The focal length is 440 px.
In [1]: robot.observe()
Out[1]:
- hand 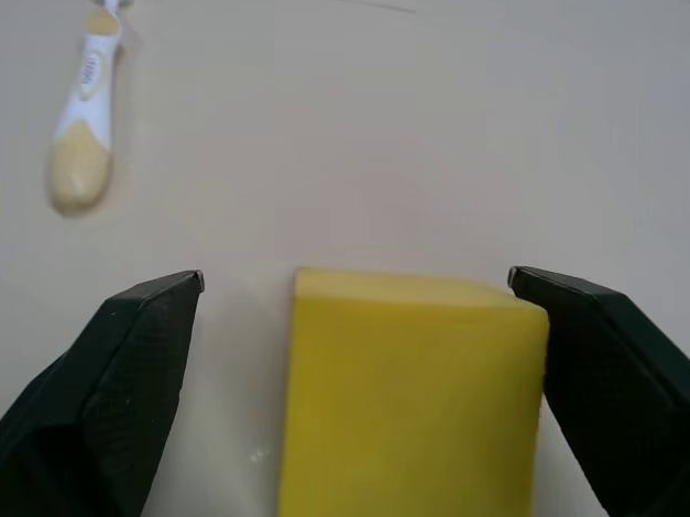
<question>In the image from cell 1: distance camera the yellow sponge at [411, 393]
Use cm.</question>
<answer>7.2</answer>
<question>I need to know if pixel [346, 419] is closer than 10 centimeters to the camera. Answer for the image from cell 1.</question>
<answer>yes</answer>
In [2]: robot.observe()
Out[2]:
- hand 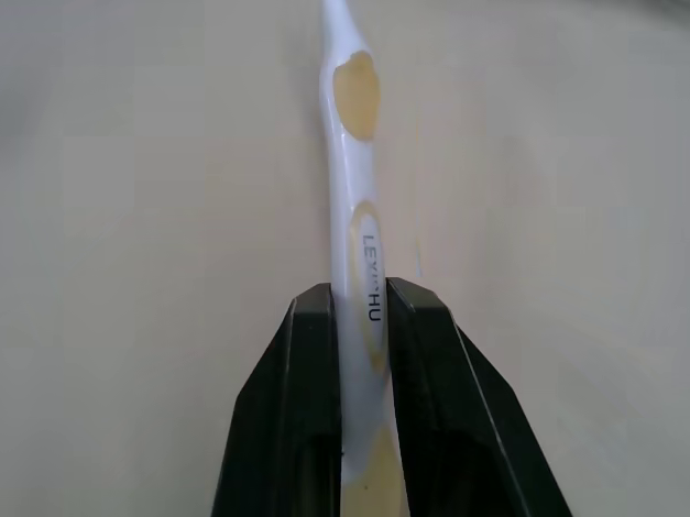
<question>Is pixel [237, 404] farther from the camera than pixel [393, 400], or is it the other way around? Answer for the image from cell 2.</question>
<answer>pixel [393, 400]</answer>
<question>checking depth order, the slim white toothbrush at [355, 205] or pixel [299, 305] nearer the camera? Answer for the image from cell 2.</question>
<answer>pixel [299, 305]</answer>
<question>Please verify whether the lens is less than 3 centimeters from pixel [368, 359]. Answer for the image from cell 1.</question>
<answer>no</answer>
